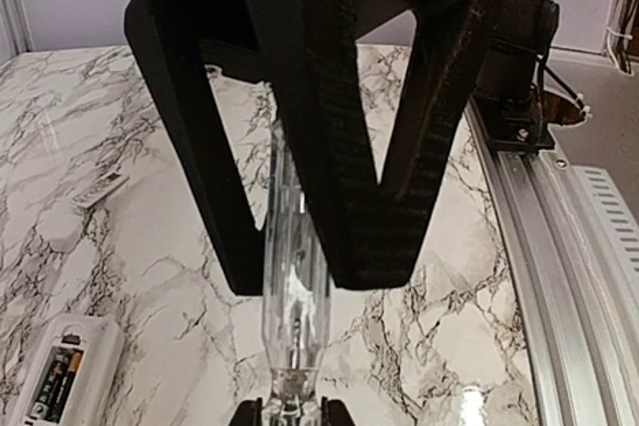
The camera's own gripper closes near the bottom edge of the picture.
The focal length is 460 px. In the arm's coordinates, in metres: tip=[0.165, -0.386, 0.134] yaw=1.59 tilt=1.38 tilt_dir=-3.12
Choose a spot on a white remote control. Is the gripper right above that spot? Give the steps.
White remote control: pixel (109, 183)
Where the gripper would land: (291, 419)
Gap right in the picture ≈ -0.160 m
Gap up in the picture ≈ 0.262 m
Picture right, in the arm's axes = (cos(yaw), sin(yaw)) = (cos(1.59), sin(1.59)) = (-0.019, 1.000)
Picture up, in the arm's axes = (-sin(yaw), cos(yaw)) = (-1.000, -0.019)
Move = gap right * picture right + gap up * picture up = -0.160 * (-0.019, 1.000) + 0.262 * (-1.000, -0.019) = (-0.259, -0.165) m
Target = tip + move = (0.165, -0.386) + (-0.259, -0.165) = (-0.094, -0.551) m
Distance to move = sqrt((-0.259)^2 + (-0.165)^2) = 0.307 m
Lined up (within 0.02 m)? 0.307 >= 0.02, so no
